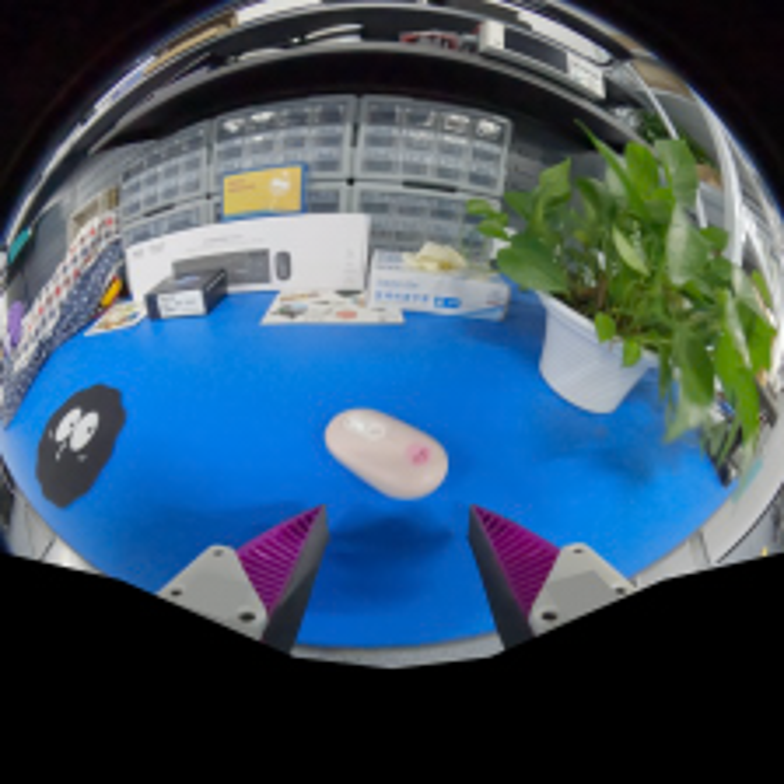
How much length does the small pale mouse at (397, 460) have in m?
~0.095 meters
